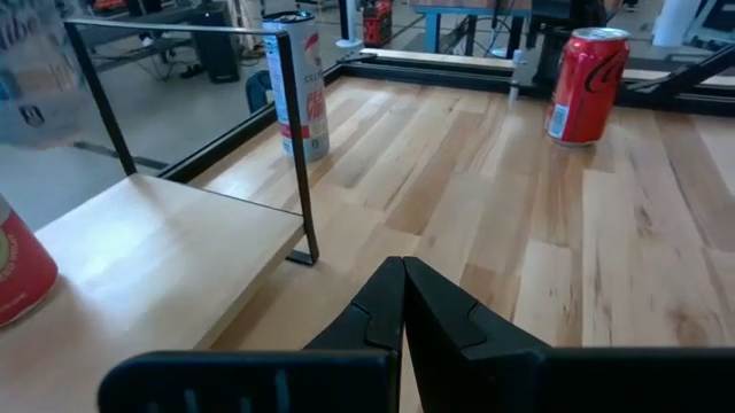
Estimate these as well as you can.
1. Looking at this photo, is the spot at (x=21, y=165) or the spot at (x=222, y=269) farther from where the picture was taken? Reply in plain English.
Farther: the spot at (x=21, y=165)
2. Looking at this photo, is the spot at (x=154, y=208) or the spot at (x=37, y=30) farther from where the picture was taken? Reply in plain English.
Farther: the spot at (x=154, y=208)
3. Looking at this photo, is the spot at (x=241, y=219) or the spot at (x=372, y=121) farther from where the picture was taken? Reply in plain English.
Farther: the spot at (x=372, y=121)
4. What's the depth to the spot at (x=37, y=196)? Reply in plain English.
Looks like 2.023 m.
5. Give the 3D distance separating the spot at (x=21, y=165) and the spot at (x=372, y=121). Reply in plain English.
approx 2.822 m
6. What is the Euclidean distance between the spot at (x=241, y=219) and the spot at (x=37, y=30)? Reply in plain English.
The distance is about 0.163 m.
